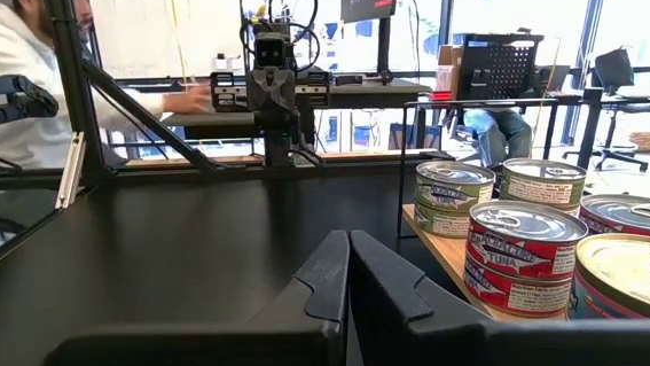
1. Where along the depth axis is pixel (62, 272), counting from the camera? (Unit: millimetres)
431
2. How much distance separates the camera from pixel (433, 130)? (Unit: millimetres)
3081
3. What's farther from the viewpoint: pixel (177, 127) or pixel (288, 216)?
pixel (177, 127)
4. Of the two, pixel (337, 43) and pixel (621, 208), which is closest to the camera?
pixel (621, 208)
5. i need the depth for pixel (620, 72)
(Unit: millimetres)
3076
6. What distance separates pixel (433, 130) from pixel (288, 216)? (Unit: millimetres)
2719
7. What distance separates pixel (620, 72) from pixel (62, 272)? (Unit: millimetres)
3929
